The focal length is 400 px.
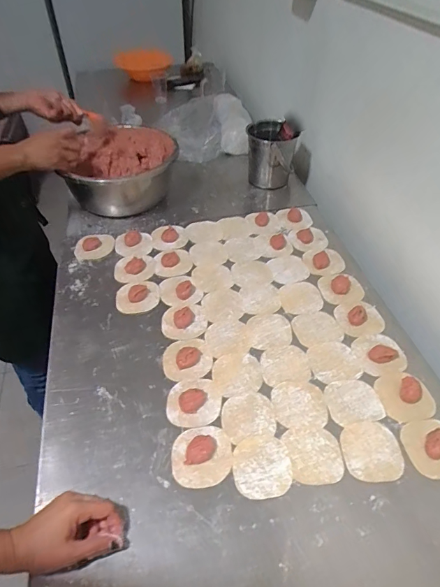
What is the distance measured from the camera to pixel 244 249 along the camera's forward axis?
83.0 centimetres

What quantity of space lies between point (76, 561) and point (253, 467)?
0.23 m

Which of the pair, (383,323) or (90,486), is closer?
(90,486)

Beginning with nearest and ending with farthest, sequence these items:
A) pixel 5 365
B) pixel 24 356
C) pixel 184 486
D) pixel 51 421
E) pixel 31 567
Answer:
pixel 31 567 → pixel 184 486 → pixel 51 421 → pixel 24 356 → pixel 5 365

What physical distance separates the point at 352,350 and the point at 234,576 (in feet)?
1.22

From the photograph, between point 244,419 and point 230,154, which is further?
point 230,154

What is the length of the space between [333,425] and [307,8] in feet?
2.94

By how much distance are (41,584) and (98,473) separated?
126 millimetres

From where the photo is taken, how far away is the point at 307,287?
763 mm

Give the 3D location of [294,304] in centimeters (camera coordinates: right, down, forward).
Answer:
(13.7, 2.0, 72.9)

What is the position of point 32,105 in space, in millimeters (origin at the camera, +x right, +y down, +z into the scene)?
(-413, -415, 871)

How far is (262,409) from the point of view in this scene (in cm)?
58.4

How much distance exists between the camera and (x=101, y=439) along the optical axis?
555mm

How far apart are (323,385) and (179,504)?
271mm

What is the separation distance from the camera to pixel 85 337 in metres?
0.68

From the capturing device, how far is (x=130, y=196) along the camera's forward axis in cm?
86.4

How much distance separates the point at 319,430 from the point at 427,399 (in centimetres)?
17.6

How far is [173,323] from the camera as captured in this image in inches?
27.07

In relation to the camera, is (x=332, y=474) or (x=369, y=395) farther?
(x=369, y=395)

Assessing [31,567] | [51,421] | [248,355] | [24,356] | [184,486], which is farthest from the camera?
[24,356]

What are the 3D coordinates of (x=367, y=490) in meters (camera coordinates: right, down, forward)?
(0.188, 0.251, 0.504)

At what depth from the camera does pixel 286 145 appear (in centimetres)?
91.9

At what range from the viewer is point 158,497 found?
50.3 centimetres
